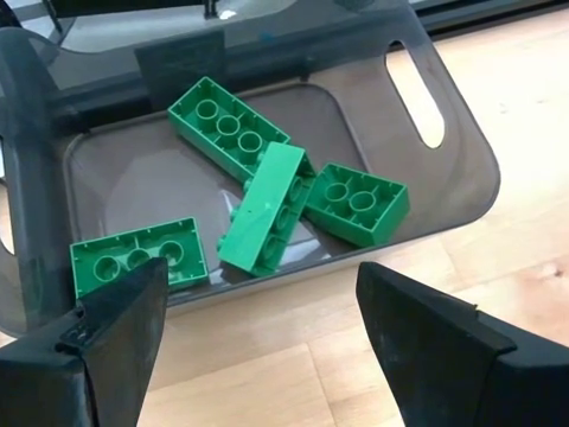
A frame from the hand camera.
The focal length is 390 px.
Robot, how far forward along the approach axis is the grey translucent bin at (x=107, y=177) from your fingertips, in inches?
5.1 in

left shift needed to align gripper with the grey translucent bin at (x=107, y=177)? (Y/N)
Y

